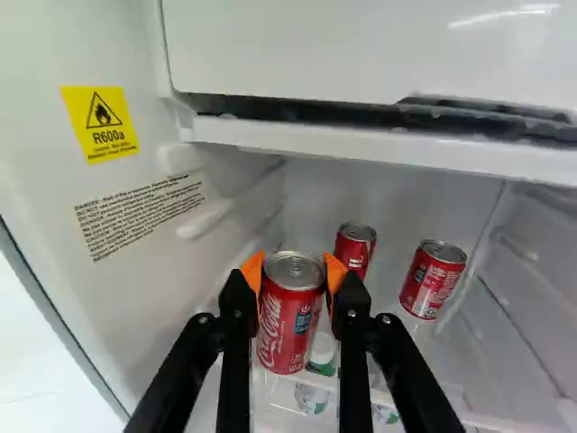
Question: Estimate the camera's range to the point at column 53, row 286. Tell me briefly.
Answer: 0.098 m or so.

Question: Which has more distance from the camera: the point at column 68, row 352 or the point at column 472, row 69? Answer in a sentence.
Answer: The point at column 68, row 352 is further.

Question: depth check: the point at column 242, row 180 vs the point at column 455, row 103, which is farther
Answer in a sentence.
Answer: The point at column 242, row 180, it's more distant.

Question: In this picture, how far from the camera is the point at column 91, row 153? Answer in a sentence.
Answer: It's about 0.100 m away.

